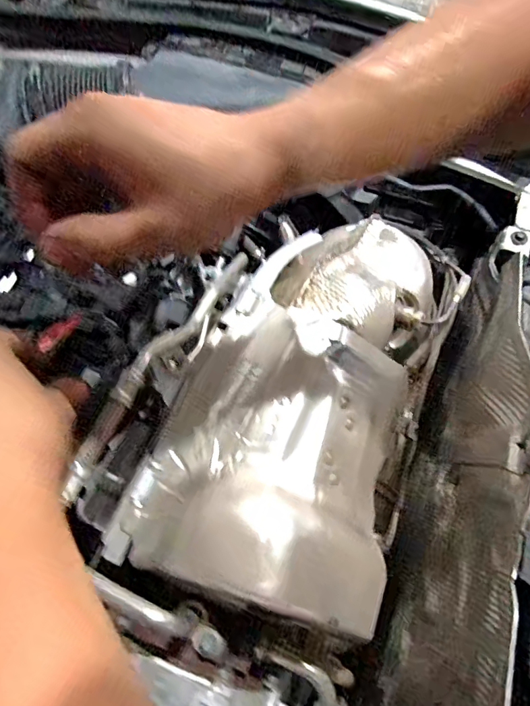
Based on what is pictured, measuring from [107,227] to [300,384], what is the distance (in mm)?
163

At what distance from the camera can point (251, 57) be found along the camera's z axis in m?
0.547

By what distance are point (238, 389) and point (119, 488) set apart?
118 millimetres

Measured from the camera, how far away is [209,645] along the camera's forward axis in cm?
25.1

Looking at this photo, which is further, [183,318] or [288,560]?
[183,318]

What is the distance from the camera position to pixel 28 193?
20.3 centimetres

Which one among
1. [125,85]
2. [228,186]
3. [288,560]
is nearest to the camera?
[228,186]

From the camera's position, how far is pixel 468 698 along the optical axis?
10.55 inches

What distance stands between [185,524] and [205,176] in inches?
7.57

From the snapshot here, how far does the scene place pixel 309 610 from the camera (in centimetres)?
24.0

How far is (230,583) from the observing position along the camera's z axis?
240mm

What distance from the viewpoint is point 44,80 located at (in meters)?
0.504

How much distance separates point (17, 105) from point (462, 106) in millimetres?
504

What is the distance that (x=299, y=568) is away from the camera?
0.250m

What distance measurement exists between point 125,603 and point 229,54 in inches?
23.41

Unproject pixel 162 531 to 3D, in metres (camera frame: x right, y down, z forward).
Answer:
(-0.060, 0.105, 0.266)

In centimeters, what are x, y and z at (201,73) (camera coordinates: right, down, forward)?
(-7.8, -34.4, 54.9)

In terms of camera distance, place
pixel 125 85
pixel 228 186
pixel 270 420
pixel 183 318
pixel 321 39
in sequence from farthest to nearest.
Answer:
pixel 321 39, pixel 125 85, pixel 183 318, pixel 270 420, pixel 228 186

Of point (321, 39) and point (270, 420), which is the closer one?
point (270, 420)

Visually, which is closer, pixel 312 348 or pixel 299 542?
pixel 299 542

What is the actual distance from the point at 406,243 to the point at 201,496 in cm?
35.2

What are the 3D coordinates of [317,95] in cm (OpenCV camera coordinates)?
(2.3, -11.4, 19.7)

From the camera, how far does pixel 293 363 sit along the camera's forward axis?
31.2cm
